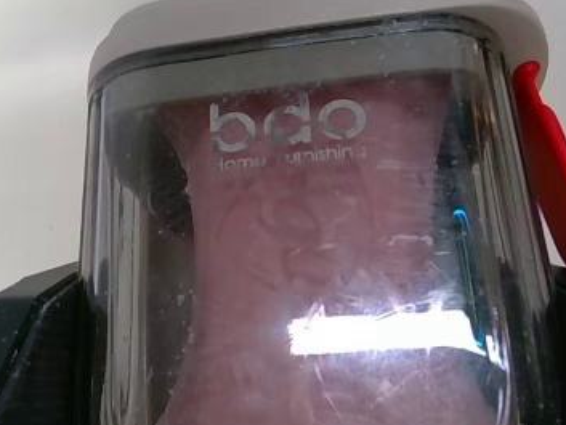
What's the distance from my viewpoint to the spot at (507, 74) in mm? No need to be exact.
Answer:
Looks like 96 millimeters.
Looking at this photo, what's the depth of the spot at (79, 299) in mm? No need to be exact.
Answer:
88 millimeters or so.
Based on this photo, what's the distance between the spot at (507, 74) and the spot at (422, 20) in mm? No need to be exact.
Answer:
Best guess: 16 millimeters.
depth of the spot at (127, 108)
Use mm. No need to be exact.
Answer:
The spot at (127, 108) sits about 94 millimeters away.
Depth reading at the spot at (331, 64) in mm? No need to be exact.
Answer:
Roughly 91 millimeters from the viewpoint.
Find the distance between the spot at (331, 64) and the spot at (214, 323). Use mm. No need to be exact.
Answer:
Approximately 40 millimeters.
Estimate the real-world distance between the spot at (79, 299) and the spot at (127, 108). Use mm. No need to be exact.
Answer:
It's about 29 millimeters.
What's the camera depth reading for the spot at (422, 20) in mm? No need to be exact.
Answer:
I'd say 92 millimeters.
